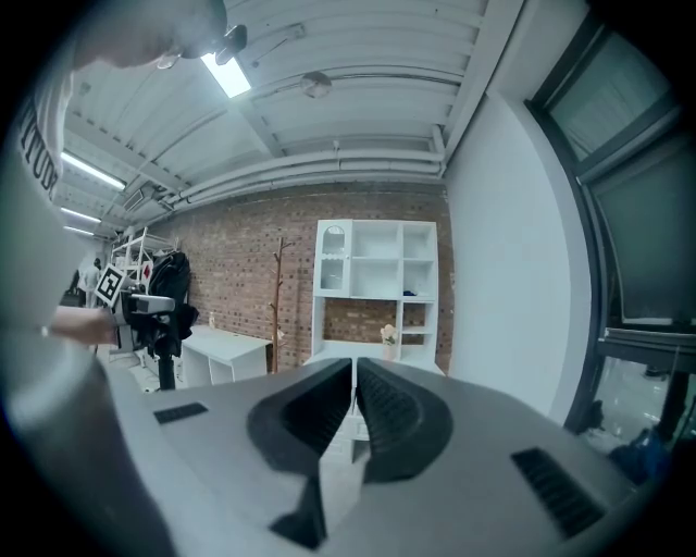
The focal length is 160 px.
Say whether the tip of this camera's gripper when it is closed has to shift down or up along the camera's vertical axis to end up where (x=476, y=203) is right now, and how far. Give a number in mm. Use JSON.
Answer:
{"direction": "up", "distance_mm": 658}

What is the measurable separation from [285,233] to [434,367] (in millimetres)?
1929

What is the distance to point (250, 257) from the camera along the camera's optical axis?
1.766 m

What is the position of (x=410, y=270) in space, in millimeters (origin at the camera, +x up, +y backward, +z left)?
(64, -1474, -532)

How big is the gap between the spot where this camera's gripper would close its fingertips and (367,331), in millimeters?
1518

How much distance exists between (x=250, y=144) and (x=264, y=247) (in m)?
1.290

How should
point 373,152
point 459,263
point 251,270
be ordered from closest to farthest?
point 373,152
point 459,263
point 251,270

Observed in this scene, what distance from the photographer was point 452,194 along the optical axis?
4.869 feet

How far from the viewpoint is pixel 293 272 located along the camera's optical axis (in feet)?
5.522

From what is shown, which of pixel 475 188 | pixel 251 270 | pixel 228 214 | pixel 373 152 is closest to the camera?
pixel 475 188

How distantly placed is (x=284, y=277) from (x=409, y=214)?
1.491 meters

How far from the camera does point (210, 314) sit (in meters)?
1.614

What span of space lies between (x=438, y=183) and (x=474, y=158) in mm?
619

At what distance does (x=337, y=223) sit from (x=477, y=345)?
150.6cm

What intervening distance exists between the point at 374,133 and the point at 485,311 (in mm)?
1967

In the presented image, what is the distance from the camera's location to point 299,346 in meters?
1.601

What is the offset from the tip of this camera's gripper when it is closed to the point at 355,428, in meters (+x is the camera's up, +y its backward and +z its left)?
(-0.666, -0.513, -0.016)

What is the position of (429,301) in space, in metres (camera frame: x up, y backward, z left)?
(-0.194, -1.218, -0.597)

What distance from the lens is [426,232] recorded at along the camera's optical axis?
1414 mm

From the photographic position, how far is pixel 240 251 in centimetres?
179.2

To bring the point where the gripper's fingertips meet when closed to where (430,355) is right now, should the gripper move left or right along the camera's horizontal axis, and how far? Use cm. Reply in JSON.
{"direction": "right", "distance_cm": 63.6}

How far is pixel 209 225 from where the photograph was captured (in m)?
1.917

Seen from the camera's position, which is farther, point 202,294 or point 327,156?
point 202,294

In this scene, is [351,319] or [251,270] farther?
[251,270]

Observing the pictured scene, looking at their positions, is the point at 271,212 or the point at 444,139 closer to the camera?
the point at 444,139

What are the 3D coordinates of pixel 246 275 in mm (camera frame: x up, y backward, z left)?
(18, -1748, 1266)

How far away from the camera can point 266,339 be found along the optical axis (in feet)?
5.385
